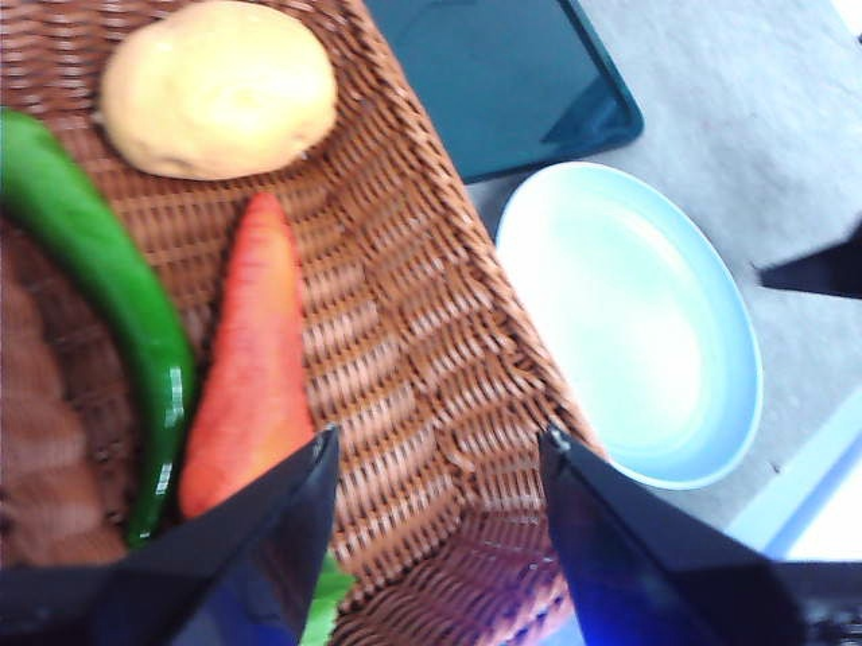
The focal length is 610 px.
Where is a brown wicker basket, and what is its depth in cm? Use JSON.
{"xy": [406, 365], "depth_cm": 28.0}
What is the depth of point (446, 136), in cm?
36.1
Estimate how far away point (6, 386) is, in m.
0.172
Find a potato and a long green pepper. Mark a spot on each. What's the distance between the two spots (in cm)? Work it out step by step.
Potato: at (218, 88), depth ~ 22.1 cm
Long green pepper: at (115, 288), depth ~ 20.7 cm
Offset across the image ~ 7.9 cm
Depth offset = 22.1 - 20.7 = 1.4 cm
Distance = sqrt(offset across the image**2 + depth offset**2) = sqrt(7.9**2 + 1.4**2) = 8.0 cm
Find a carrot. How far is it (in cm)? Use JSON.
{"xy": [249, 378], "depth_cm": 21.5}
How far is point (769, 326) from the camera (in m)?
0.454
